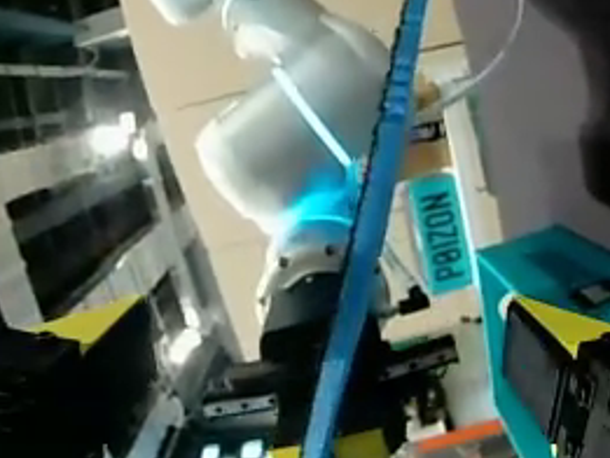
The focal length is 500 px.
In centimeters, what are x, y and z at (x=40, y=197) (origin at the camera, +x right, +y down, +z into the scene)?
(-332.9, -24.7, 562.6)

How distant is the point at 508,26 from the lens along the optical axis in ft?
2.20

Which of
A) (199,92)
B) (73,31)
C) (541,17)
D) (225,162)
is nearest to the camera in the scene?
(225,162)

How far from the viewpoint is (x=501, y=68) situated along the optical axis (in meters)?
0.75

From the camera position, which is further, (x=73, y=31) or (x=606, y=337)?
(x=73, y=31)

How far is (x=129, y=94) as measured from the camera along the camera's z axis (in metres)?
6.71

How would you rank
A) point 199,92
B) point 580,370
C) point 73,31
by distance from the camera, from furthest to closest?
point 73,31 → point 199,92 → point 580,370

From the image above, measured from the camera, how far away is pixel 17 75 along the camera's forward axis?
5.29 m

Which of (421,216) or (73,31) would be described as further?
(73,31)

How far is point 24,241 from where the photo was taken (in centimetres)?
528.6

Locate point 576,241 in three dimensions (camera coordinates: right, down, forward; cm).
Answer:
(36.4, 3.3, 60.1)

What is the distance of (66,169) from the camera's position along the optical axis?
6189mm

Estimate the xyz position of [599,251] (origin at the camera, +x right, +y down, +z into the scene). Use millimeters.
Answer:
(364, 45, 543)

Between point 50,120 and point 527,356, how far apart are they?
22.507 ft

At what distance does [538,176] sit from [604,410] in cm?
73.7

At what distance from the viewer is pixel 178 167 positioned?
237.3 centimetres

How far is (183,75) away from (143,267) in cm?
563.7

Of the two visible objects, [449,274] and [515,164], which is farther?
[449,274]

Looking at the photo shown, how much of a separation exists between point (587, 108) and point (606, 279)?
0.662 feet

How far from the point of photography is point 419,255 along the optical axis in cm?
166.1

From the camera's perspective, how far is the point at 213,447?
7564mm

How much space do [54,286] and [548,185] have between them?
243.13 inches

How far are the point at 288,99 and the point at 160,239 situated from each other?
7.26 m
